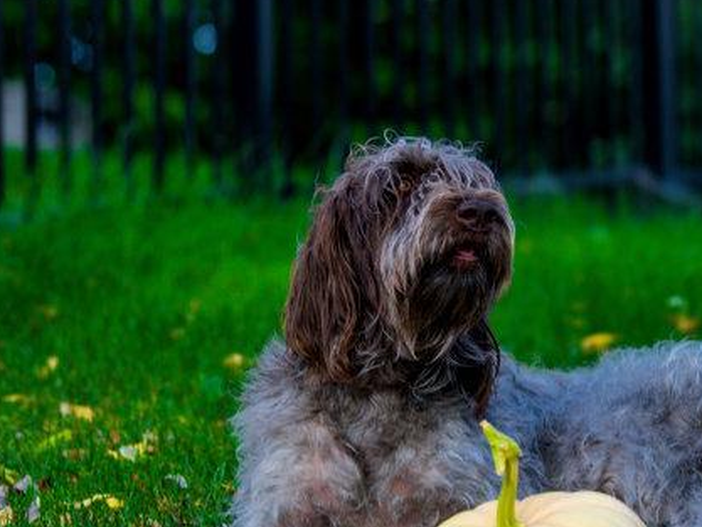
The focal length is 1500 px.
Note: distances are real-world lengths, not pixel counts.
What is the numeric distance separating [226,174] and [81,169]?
1888 mm

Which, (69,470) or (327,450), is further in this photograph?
(69,470)

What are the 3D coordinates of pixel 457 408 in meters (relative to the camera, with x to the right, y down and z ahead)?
(0.31, 0.43, 4.42)

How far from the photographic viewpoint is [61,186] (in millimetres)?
9522

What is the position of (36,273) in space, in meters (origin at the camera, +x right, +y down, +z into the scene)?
(-1.70, 0.05, 8.20)

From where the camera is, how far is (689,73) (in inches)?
610

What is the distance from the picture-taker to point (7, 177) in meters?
12.0

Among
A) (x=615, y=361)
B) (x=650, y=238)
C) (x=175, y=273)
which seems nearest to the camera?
(x=615, y=361)

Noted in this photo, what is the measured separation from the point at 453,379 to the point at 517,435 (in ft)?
1.16

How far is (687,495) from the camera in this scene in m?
4.63

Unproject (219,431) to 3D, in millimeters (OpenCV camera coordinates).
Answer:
(-518, 664, 5952)

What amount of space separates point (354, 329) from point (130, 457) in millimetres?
1584

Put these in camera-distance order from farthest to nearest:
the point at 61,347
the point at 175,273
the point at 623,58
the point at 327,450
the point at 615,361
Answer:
the point at 623,58, the point at 175,273, the point at 61,347, the point at 615,361, the point at 327,450

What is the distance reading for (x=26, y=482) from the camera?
5.19 metres

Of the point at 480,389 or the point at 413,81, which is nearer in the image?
the point at 480,389

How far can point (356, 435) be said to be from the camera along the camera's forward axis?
4376 mm

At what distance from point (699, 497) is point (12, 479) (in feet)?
7.77

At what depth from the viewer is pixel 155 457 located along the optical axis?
18.2 ft

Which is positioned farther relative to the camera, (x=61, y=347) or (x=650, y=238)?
(x=650, y=238)

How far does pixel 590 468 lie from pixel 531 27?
35.4 feet

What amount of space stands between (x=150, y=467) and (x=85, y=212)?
164 inches

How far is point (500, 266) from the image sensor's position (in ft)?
13.8

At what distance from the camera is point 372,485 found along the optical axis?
4.35 m
